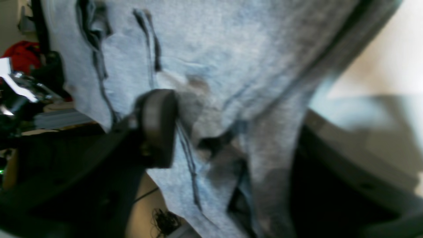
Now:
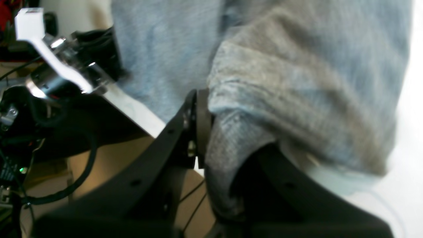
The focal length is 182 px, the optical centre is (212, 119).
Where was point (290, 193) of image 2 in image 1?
on the gripper
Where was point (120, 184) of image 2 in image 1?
on the gripper
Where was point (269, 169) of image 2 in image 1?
on the gripper
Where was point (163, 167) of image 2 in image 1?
on the gripper
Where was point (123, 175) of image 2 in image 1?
on the gripper
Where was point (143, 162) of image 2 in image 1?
on the gripper
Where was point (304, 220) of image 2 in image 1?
on the gripper
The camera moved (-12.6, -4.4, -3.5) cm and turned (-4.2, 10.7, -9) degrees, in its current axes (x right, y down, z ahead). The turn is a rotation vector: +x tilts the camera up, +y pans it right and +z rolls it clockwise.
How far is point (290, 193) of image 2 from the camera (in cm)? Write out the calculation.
In image 1: it moves with the camera, so can't triangulate
Estimated depth ~ 5.5 cm
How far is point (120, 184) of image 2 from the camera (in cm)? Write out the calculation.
In image 1: it moves with the camera, so can't triangulate
Estimated depth ~ 5.7 cm
